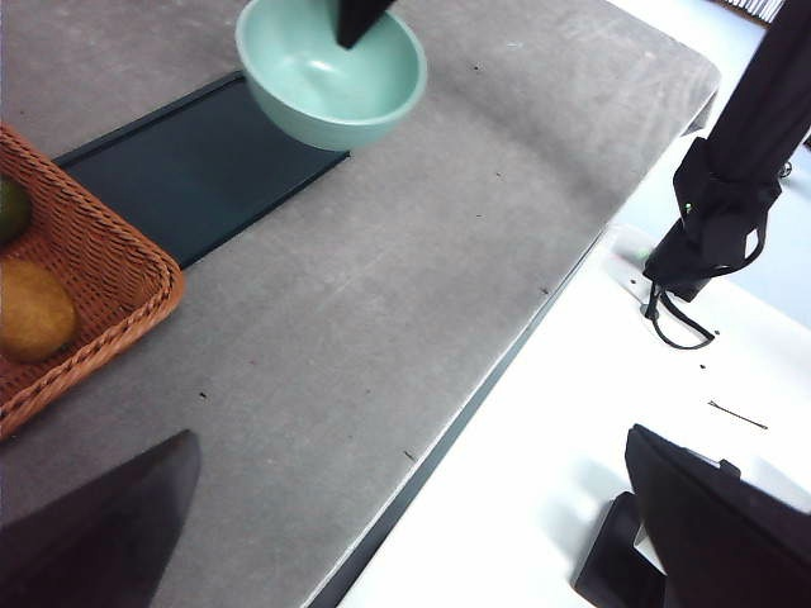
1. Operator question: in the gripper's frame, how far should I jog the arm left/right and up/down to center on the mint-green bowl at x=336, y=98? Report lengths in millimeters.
Move 68 mm to the left and 64 mm up.
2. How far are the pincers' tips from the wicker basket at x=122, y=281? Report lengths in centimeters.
Estimated at 38.1 cm.
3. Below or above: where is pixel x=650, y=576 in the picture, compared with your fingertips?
In the picture, pixel x=650, y=576 is below the fingertips.
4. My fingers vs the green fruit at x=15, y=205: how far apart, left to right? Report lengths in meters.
Should be 0.297 m to the left.
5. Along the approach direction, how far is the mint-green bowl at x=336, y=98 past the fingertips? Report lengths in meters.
0.415 m ahead.
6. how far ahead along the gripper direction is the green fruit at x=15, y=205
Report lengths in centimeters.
About 32.1 cm.
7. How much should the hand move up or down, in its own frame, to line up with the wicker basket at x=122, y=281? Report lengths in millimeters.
For the arm to point straight at the wicker basket at x=122, y=281, its up/down shift in the tool frame is 64 mm down.
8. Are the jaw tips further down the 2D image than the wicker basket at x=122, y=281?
Yes.
